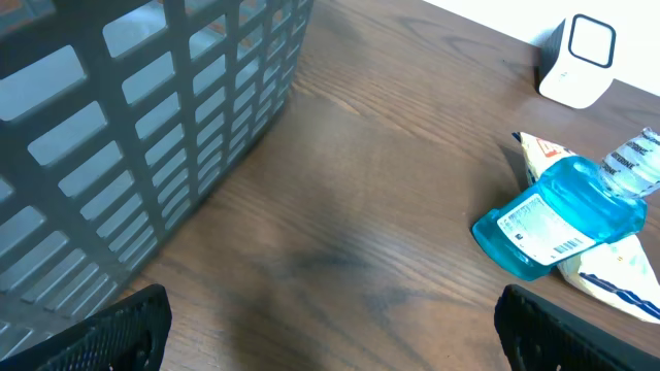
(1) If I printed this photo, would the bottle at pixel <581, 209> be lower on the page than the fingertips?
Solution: no
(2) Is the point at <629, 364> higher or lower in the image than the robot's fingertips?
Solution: lower
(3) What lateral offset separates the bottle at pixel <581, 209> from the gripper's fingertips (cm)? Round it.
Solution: 19 right
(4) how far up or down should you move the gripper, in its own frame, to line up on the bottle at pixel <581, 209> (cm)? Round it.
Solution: 6 down
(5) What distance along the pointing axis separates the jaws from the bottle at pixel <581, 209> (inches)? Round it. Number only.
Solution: 6
